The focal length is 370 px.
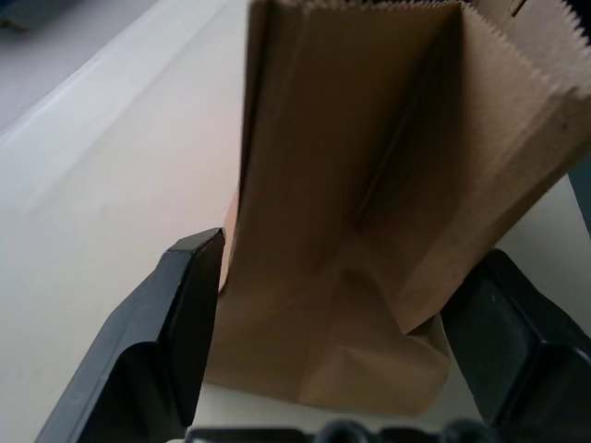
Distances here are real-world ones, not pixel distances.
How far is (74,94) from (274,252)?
0.24 m

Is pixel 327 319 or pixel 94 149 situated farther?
pixel 94 149

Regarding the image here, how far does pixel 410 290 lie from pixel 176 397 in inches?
1.99

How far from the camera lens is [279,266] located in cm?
8.9

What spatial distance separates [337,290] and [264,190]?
41mm

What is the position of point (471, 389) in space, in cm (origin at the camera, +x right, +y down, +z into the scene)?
(3.8, 3.6, 7.7)

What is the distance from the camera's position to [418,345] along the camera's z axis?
96 millimetres

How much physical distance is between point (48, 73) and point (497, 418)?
0.32 meters

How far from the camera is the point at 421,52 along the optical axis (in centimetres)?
6.4

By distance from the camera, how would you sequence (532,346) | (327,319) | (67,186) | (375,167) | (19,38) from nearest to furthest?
(532,346), (375,167), (327,319), (67,186), (19,38)

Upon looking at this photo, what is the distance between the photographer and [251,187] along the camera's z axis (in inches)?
2.76

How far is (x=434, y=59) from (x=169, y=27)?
32.4 cm

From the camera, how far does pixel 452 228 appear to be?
0.207ft

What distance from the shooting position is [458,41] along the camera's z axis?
0.199ft

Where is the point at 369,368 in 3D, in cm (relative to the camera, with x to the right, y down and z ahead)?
(2.1, 4.1, 10.3)

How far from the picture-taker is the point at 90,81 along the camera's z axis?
26.0cm

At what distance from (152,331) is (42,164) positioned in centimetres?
19.8

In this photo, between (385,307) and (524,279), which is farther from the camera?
(385,307)

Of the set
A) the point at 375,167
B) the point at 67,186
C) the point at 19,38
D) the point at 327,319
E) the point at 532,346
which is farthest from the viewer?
the point at 19,38

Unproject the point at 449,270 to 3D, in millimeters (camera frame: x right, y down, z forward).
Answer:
(29, 9, 69)

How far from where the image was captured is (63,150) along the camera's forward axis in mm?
216

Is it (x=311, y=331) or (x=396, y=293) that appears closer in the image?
(x=396, y=293)

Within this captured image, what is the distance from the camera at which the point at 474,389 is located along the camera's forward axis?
7.7 centimetres
